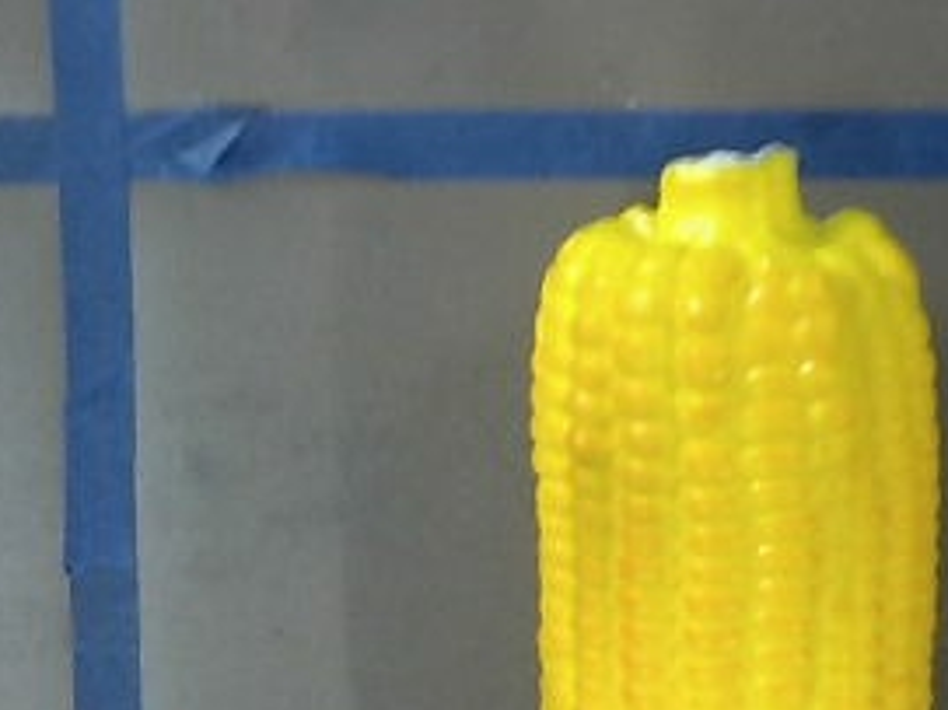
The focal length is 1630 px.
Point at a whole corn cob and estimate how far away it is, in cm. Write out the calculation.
Position in the image: (732, 348)
Opposite edges: (540, 633), (932, 633)
Apparent size = 932 − 540 = 392 px
Physical size ≈ 4.9 cm
Distance from the camera = focal length × physical size / apparent size = 1630 × 4.9 / 392 = 20.4 cm
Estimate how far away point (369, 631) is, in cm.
23.8
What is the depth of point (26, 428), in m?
0.235
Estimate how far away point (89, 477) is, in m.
0.236
